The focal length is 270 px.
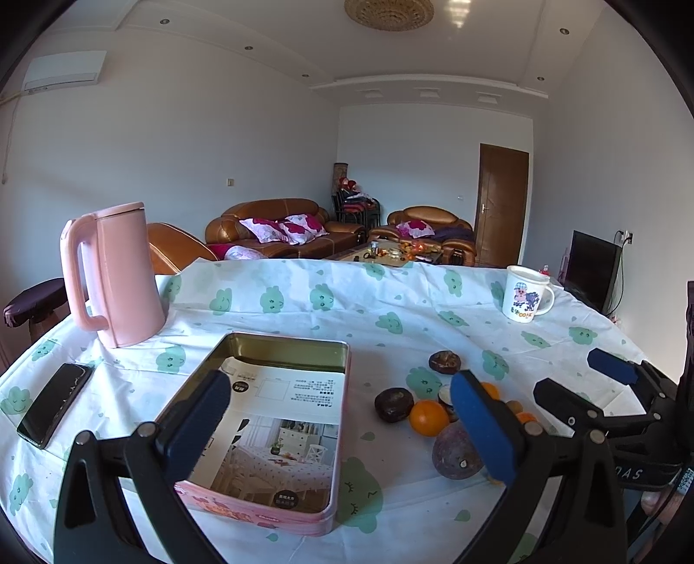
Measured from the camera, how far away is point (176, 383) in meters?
0.26

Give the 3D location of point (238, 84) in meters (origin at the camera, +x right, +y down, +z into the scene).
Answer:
(-1.198, -2.520, 2.226)

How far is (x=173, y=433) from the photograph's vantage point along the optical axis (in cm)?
6.1

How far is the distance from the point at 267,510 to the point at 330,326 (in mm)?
313

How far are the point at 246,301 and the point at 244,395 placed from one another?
23.4 cm

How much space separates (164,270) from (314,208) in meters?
2.95

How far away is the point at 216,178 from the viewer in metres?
2.46

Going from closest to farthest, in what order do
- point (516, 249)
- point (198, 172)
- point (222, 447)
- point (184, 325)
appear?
point (222, 447), point (184, 325), point (198, 172), point (516, 249)

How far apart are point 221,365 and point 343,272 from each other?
0.993ft

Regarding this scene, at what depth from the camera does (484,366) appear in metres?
0.32

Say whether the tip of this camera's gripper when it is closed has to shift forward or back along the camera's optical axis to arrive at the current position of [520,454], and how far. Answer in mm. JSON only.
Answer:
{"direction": "back", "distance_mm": 78}

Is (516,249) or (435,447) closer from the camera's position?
(435,447)

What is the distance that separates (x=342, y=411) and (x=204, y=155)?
115.43 inches

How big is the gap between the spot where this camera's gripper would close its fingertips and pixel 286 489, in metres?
0.13

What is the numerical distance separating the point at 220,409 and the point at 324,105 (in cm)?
498.2

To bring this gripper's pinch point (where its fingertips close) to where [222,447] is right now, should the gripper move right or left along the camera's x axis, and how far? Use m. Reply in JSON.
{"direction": "left", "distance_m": 0.105}

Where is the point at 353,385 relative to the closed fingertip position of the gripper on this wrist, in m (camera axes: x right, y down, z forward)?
(0.016, 0.067, 0.163)

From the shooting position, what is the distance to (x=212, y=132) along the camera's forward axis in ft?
7.28

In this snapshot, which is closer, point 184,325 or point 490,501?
point 490,501

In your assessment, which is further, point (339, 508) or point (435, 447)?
point (435, 447)

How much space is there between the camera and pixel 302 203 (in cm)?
356.2

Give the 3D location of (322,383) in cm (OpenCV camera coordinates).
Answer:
(-1.9, 9.9, 29.0)

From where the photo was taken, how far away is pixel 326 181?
14.331ft

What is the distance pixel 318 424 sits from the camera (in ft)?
0.77

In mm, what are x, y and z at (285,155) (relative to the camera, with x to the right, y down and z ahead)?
(-765, -1995, 3327)

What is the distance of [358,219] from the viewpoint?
4.15m

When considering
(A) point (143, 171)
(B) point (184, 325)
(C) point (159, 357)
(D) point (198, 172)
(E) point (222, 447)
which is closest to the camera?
(E) point (222, 447)
